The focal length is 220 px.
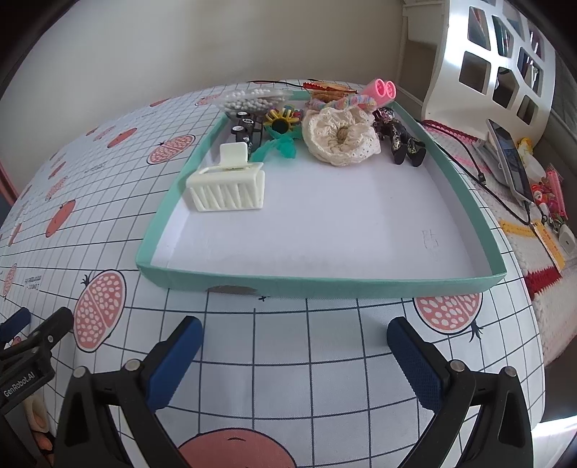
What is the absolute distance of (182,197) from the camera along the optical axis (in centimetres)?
14.7

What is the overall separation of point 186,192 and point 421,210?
0.614 feet

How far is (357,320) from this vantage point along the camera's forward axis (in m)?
0.115

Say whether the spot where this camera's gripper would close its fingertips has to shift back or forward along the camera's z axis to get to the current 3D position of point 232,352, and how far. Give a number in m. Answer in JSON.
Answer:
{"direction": "back", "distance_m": 0.024}

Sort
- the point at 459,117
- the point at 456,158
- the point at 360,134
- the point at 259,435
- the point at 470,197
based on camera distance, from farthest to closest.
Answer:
the point at 459,117, the point at 456,158, the point at 360,134, the point at 470,197, the point at 259,435

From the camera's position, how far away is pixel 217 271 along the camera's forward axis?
0.130 m

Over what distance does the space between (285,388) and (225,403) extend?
0.032m

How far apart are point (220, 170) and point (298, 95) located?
206 millimetres

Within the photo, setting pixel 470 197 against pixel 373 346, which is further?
pixel 470 197

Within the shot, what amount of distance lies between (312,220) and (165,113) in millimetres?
417

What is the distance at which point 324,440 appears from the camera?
0.260ft

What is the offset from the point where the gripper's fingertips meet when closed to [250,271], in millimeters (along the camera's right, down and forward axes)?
(-26, -26, 1)

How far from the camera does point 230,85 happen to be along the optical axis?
402mm

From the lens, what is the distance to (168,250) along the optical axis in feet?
0.435

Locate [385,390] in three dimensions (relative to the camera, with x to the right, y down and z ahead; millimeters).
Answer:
(48, 71, 92)

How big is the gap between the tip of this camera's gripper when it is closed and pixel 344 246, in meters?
0.053

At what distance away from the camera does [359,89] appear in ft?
1.237

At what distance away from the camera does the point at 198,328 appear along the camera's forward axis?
102 mm

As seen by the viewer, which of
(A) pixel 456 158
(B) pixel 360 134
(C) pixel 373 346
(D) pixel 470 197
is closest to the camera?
(C) pixel 373 346

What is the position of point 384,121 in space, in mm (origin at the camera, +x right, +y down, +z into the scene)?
(103, -149, 201)

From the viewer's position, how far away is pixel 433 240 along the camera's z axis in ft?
0.466

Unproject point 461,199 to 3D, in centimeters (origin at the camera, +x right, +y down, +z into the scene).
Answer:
(14.2, -4.6, 14.4)

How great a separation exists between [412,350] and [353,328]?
1.54 inches

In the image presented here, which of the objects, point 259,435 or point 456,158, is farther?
point 456,158

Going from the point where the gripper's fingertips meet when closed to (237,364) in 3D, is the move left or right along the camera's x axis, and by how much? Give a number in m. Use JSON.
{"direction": "left", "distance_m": 0.030}

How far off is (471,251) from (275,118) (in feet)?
0.696
